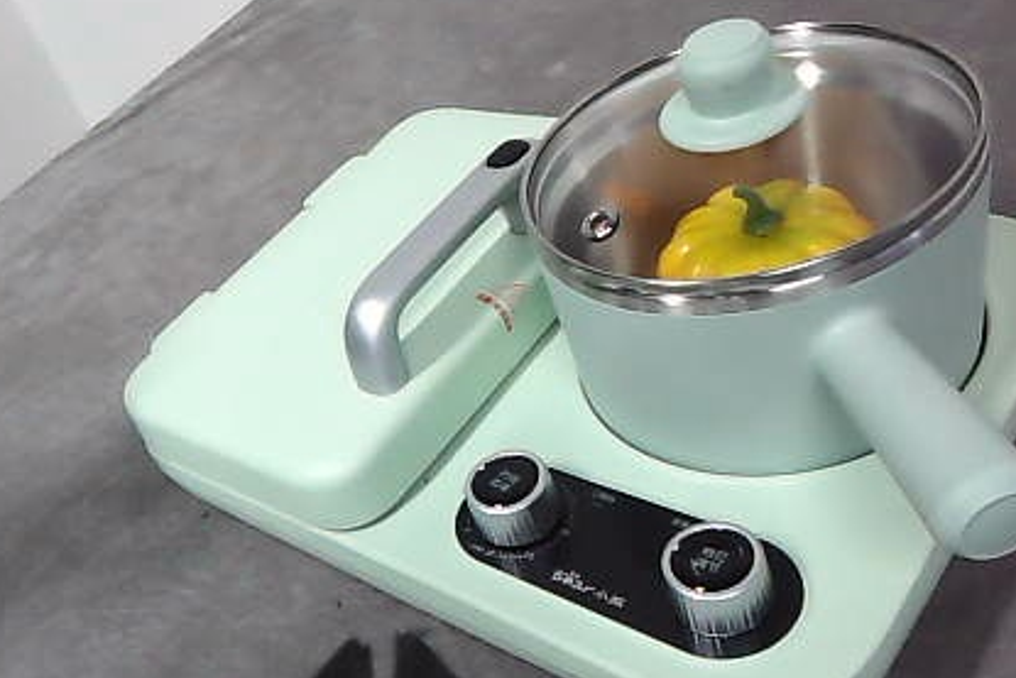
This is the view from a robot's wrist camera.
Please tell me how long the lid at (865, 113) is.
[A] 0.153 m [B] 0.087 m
[A]
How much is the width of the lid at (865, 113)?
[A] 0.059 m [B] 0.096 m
[B]
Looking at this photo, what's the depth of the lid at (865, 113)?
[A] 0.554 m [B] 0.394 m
[B]
